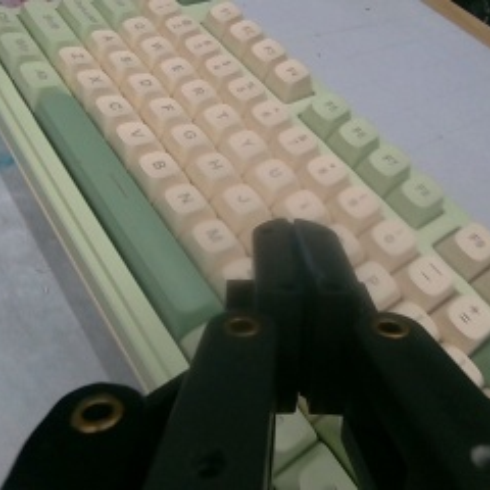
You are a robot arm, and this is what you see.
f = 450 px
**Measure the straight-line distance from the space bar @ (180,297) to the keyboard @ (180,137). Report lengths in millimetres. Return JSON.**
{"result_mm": 72}

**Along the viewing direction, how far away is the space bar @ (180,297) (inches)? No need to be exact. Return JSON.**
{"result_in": 5}

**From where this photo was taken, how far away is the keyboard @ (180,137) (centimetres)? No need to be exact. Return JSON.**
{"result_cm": 18}

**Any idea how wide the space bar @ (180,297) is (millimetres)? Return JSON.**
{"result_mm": 17}

